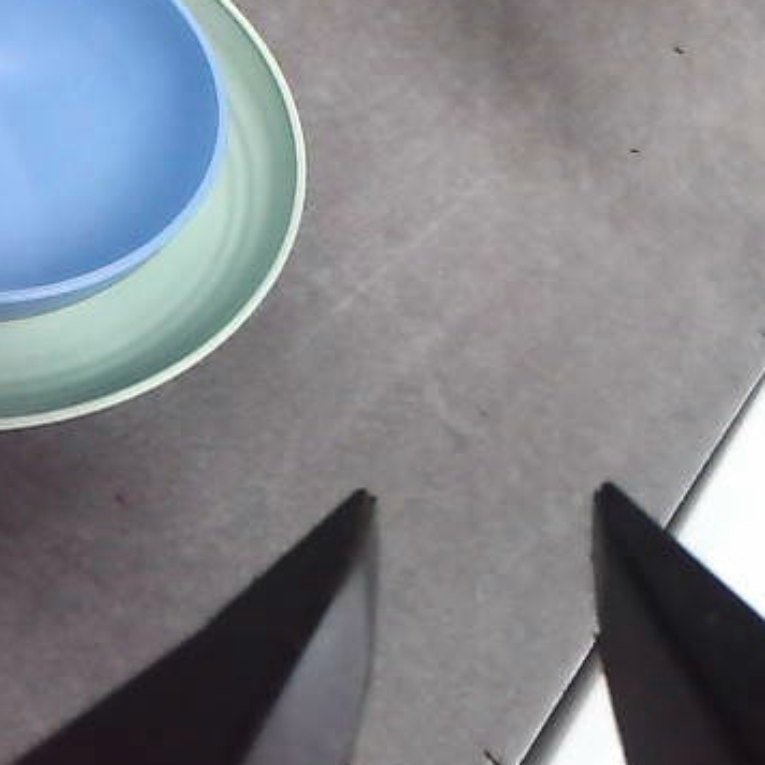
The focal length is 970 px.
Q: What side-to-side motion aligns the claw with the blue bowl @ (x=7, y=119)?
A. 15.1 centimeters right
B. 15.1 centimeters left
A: B
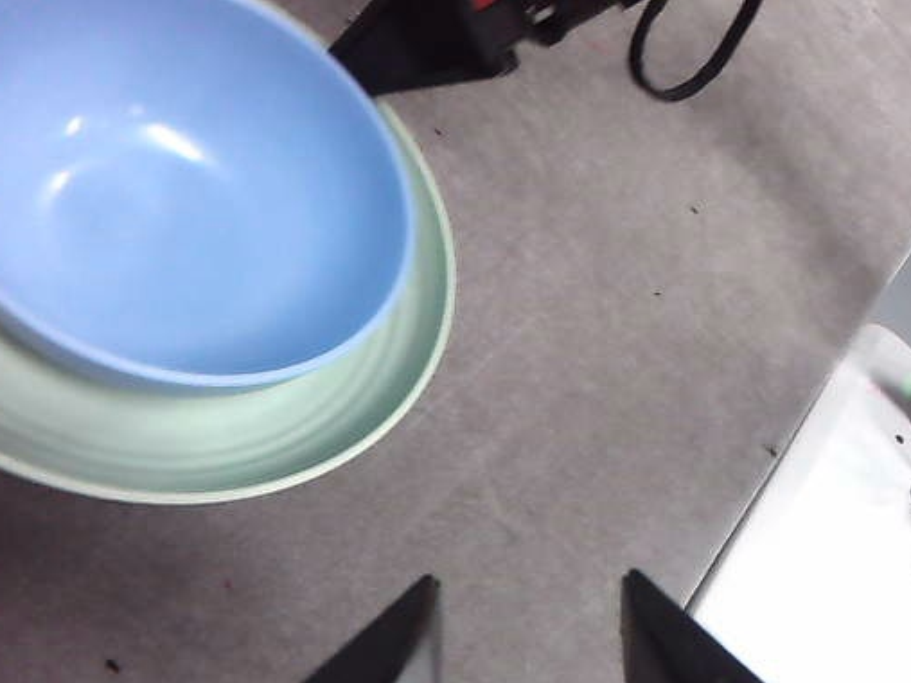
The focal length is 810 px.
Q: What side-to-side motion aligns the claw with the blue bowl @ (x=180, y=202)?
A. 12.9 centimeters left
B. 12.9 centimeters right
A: A
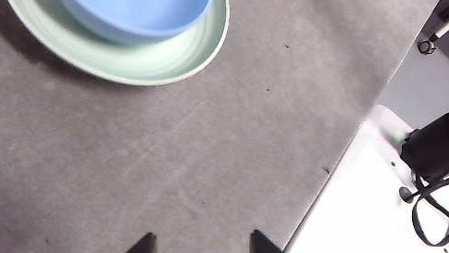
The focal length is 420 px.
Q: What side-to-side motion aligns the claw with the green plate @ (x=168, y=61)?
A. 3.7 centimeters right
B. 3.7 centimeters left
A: B
